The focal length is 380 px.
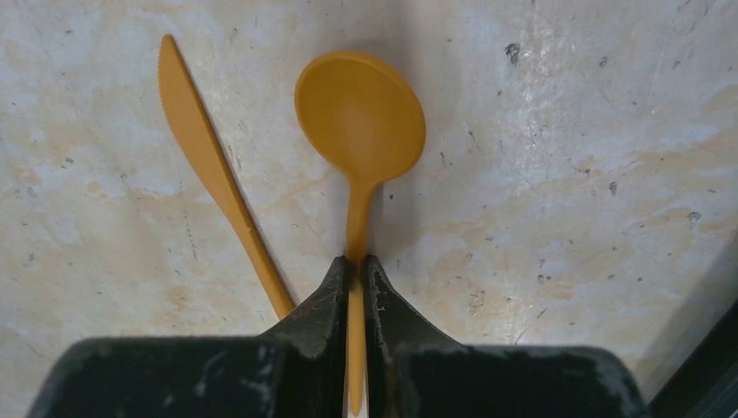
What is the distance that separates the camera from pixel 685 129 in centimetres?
11.2

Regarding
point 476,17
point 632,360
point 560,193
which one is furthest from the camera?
point 632,360

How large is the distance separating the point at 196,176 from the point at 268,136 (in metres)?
0.04

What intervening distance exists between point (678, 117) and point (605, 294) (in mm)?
68

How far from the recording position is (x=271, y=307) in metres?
0.17

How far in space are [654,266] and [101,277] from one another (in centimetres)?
23.2

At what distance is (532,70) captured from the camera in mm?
111

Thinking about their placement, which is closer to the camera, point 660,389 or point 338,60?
point 338,60

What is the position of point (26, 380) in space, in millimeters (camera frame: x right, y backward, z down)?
(-205, -223, 101)

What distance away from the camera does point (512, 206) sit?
5.18 inches

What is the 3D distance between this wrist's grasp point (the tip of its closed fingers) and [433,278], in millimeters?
30

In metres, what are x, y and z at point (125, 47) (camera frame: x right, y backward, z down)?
(-0.081, -0.123, -0.054)

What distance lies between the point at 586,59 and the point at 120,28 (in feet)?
0.47

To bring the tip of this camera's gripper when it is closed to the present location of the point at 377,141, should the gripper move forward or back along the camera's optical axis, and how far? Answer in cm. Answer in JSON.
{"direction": "back", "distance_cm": 2.9}

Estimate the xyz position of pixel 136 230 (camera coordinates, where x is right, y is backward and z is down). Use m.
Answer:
(-0.099, -0.159, 0.008)

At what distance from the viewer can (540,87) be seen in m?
0.11

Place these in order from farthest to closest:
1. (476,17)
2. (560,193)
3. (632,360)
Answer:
1. (632,360)
2. (560,193)
3. (476,17)

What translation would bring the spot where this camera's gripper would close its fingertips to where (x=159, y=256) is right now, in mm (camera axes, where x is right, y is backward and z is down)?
(-88, -15, -1)

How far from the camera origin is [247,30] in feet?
0.38

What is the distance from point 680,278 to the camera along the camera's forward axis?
135 mm

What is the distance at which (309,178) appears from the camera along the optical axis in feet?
0.45

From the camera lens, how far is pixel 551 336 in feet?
0.51

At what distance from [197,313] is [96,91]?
103 millimetres

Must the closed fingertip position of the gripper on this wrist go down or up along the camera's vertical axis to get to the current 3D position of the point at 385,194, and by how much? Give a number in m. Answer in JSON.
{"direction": "up", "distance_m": 0.027}

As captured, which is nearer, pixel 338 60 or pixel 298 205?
pixel 338 60

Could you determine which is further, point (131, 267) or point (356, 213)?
point (131, 267)

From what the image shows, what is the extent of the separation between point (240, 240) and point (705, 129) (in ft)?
0.53
